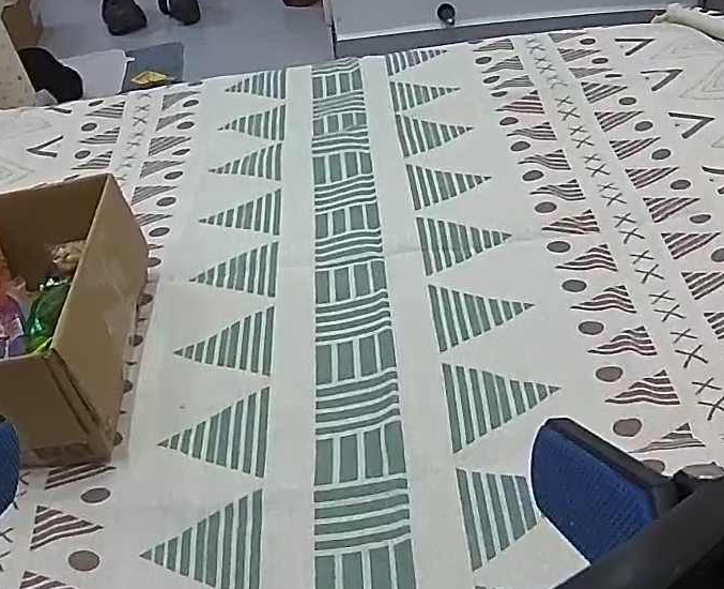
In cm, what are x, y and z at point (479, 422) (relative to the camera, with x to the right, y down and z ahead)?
(7.1, 7.7, 47.4)

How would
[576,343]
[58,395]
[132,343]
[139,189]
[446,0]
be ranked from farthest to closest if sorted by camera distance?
1. [446,0]
2. [139,189]
3. [132,343]
4. [576,343]
5. [58,395]

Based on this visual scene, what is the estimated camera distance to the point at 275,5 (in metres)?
2.178

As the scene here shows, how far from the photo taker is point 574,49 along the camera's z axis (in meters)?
0.814

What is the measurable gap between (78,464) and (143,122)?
0.463m

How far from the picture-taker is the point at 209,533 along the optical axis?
43.6 centimetres

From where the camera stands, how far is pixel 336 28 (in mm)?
1875

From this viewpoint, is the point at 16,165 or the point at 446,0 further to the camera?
the point at 446,0

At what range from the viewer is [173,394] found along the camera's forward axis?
0.521m

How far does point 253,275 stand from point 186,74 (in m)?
1.464

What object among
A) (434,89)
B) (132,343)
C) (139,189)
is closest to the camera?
(132,343)

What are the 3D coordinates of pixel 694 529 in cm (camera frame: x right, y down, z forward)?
(3.7, 2.6, 8.0)

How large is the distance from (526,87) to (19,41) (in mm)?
1804

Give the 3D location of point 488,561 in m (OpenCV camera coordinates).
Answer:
(0.068, 0.141, 0.402)

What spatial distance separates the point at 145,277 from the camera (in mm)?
617

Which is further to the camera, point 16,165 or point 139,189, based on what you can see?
point 16,165

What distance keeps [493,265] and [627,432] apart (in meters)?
0.183

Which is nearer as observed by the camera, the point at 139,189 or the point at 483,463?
the point at 483,463

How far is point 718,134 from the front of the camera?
66.3cm

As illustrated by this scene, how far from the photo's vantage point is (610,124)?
705 millimetres

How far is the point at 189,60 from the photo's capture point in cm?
197.9

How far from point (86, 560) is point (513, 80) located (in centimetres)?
60.5

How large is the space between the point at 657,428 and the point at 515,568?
0.406 feet
